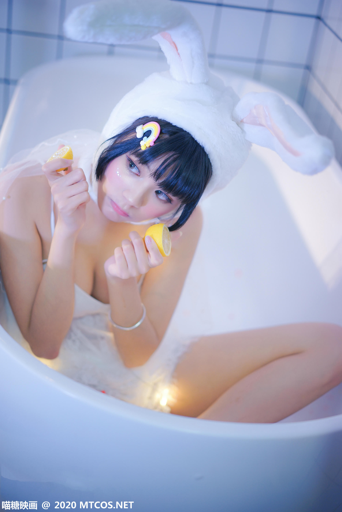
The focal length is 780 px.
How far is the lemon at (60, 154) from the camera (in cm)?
135.2
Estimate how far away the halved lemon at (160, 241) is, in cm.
132.0
